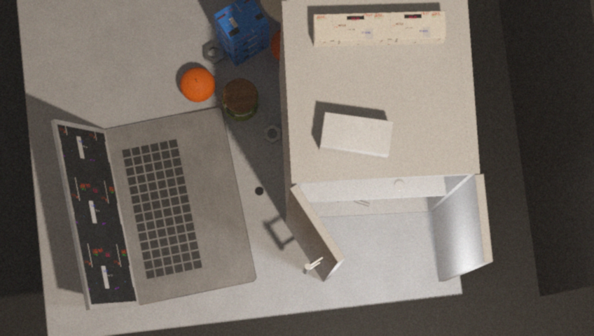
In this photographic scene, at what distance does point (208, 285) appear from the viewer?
273.1cm

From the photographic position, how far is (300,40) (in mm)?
2213

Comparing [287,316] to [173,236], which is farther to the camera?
[287,316]

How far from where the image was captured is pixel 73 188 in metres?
2.569

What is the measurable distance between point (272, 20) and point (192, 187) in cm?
38.1

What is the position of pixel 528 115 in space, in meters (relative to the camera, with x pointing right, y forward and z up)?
(0.549, 3.283, 0.124)

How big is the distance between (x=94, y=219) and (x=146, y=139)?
0.229m

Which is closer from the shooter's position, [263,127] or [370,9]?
[370,9]

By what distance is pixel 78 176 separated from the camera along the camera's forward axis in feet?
8.536

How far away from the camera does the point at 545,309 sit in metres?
3.386

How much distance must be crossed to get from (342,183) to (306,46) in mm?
348

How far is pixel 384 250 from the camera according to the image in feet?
9.054

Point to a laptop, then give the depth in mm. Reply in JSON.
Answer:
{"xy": [153, 208], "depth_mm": 2749}

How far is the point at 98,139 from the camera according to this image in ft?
8.942

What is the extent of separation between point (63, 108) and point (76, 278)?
34.2 cm

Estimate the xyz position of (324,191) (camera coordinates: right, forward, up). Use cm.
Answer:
(4.9, 246.9, -4.2)

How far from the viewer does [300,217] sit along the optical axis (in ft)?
7.592
